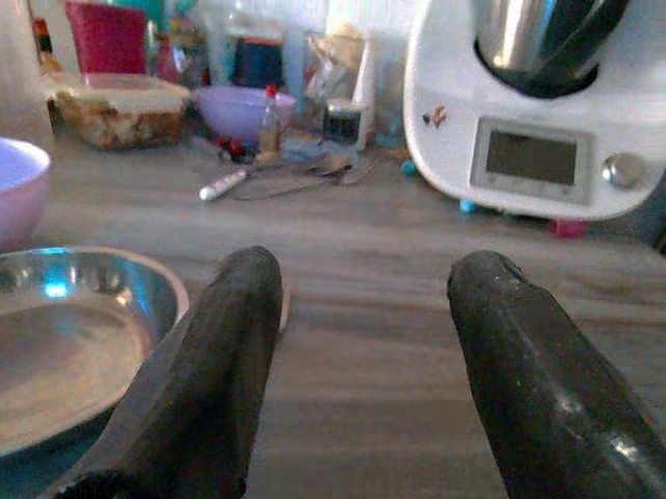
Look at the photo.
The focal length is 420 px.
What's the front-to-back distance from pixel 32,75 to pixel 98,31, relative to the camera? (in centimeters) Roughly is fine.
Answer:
18cm
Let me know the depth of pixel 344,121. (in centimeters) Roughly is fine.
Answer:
63cm
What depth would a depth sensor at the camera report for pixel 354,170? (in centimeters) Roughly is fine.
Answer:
53cm
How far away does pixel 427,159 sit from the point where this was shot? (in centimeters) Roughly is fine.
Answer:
46cm
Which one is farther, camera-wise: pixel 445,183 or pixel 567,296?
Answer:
pixel 445,183
